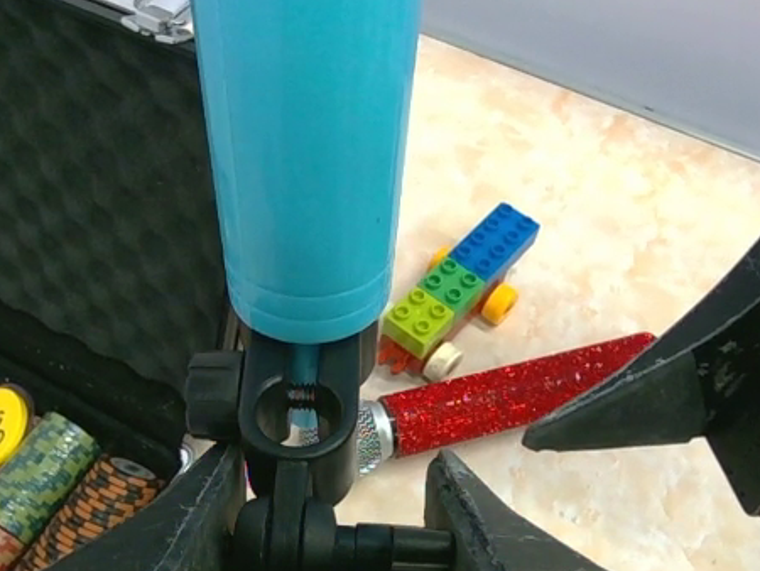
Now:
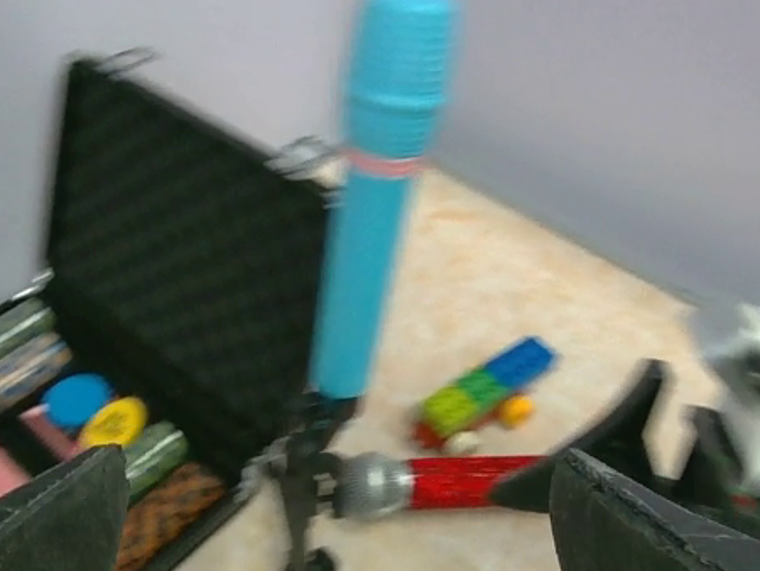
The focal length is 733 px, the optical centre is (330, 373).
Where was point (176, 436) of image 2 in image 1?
[73, 430]
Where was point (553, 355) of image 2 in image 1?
[532, 224]
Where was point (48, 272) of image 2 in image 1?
out of view
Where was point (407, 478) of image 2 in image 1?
[386, 422]
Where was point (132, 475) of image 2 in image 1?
[29, 496]
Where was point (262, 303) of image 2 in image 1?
[152, 233]
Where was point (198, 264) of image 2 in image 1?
[50, 191]
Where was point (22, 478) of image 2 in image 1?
out of view
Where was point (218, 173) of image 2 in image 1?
[44, 52]
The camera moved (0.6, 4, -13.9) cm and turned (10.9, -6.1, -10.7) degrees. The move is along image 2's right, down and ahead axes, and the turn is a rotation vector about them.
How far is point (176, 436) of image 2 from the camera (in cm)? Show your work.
Match in image 1: (73, 430)
Lens distortion: small
Corrected for the turn = (73, 430) rotated by (-10.9, 6.1, 10.7) degrees = (133, 527)
Parallax in y = 527 - 436 = 91 px
Pixels from centre = 527 - 373 = 154 px
Depth = (focal length * move down - pixels from centre * move ahead) / parallax = (733 * 4 - 154 * (-13.9)) / 91 = (2932 - (-2140.6)) / 91 = 5072.6 / 91 = 55.7 cm
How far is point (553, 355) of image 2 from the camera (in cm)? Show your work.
Match in image 1: (532, 224)
Lens distortion: small
Corrected for the turn = (532, 224) rotated by (-10.9, 6.1, 10.7) degrees = (627, 410)
Parallax in x = 627 - 553 = 74 px
Pixels from centre = 627 - 330 = 297 px
Depth = (focal length * move right - pixels from centre * move ahead) / parallax = (733 * 0.6 - 297 * (-13.9)) / 74 = (439.8 - (-4128.3)) / 74 = 4568.1 / 74 = 61.7 cm
